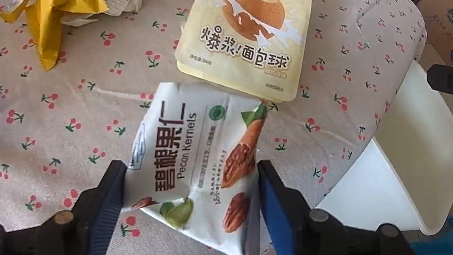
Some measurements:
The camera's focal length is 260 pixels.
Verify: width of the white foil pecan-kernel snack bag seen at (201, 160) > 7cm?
Nope
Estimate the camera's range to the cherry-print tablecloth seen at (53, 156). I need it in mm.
162mm
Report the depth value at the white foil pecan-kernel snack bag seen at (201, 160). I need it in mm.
108mm
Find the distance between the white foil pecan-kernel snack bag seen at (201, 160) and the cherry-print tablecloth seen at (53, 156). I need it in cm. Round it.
12cm
